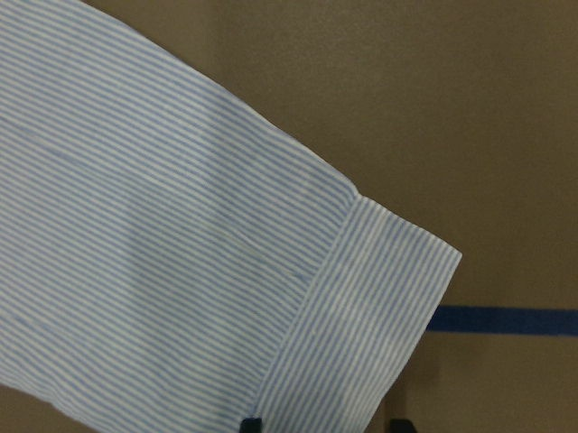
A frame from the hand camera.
- the surface at (114, 374) → the surface at (456, 78) length (inches): 6.4
- distance from camera to the surface at (257, 341) (inches): 5.9
- depth reading for the surface at (32, 291) (inches): 6.2
- true distance the surface at (508, 139) to the surface at (32, 291) (inches): 7.2
